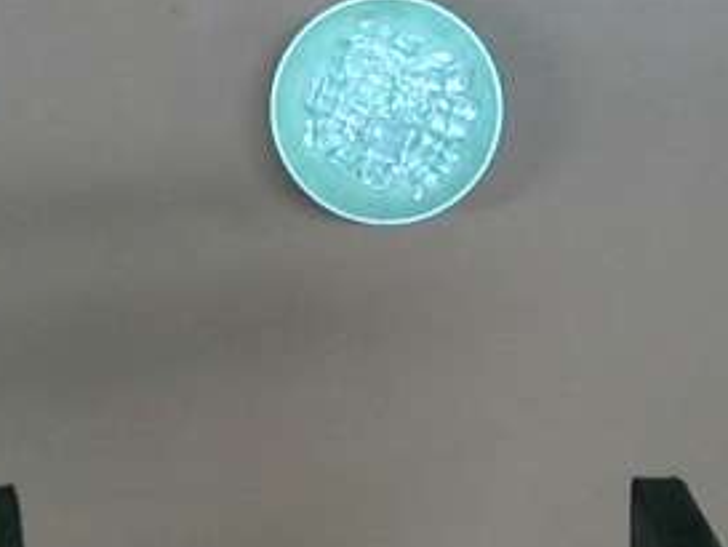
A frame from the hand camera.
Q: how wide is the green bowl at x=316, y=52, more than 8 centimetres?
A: yes
